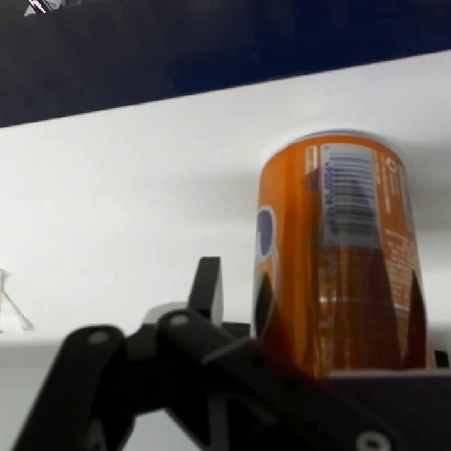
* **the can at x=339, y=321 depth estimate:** 13 cm.
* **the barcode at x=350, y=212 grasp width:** 2 cm.
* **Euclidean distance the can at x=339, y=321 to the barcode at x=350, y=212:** 4 cm.
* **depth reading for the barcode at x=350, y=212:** 14 cm.
